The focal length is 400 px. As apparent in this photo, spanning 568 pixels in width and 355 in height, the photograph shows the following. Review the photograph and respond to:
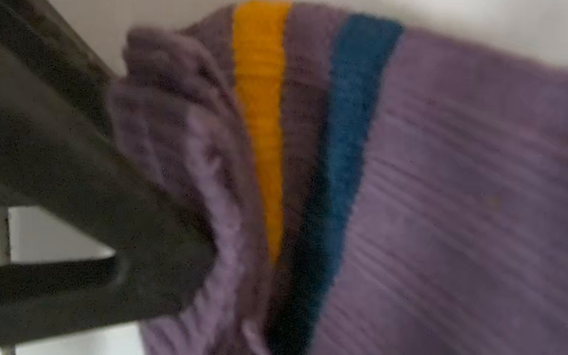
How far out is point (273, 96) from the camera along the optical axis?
0.08 m

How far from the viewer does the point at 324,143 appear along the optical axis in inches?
2.99

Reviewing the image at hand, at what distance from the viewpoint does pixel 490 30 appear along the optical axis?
0.07 meters

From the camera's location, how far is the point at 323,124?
0.247 feet
